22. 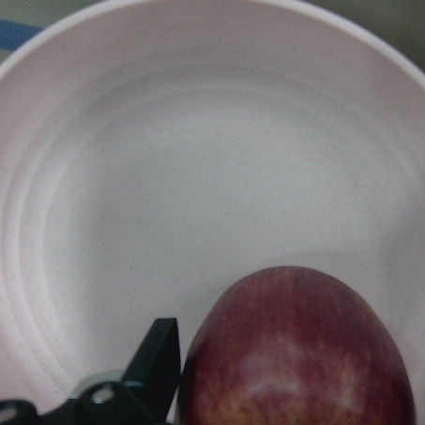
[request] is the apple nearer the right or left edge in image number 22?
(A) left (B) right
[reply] (B) right
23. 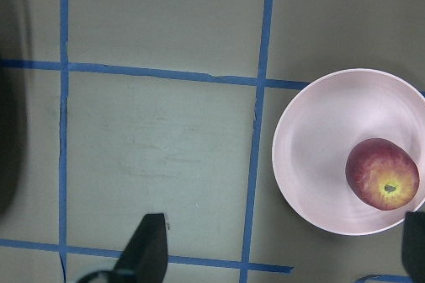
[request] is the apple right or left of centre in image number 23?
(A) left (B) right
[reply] (B) right
